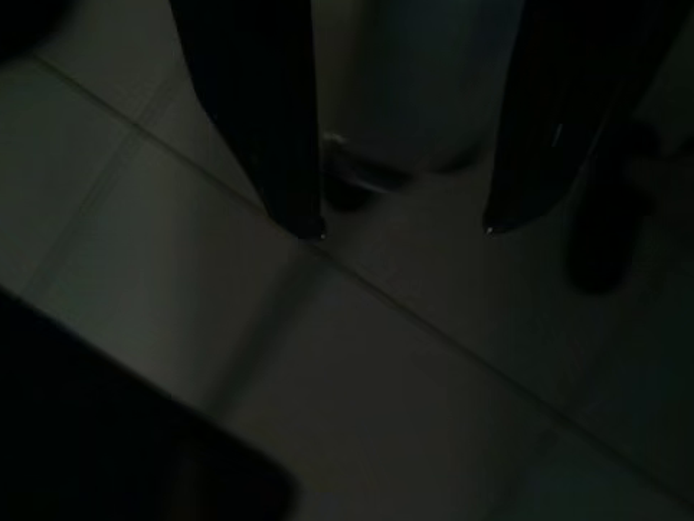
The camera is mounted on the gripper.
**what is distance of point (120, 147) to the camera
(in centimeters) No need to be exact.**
Maybe 68 centimeters.

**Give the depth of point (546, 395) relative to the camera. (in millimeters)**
Close to 670 millimeters.

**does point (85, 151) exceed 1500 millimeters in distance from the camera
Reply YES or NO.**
NO

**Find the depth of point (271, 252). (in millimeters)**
670 millimeters, roughly.

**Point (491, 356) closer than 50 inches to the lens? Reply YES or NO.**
YES

